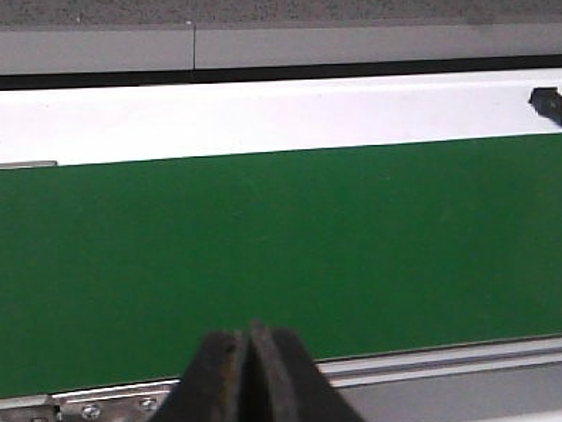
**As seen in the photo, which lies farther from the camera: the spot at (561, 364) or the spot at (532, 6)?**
The spot at (532, 6)

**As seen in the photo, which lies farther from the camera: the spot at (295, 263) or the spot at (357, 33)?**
The spot at (357, 33)

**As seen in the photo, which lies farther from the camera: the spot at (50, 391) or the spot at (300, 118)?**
The spot at (300, 118)

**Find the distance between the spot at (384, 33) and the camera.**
60.2 centimeters

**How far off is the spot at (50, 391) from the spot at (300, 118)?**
33.6 centimeters

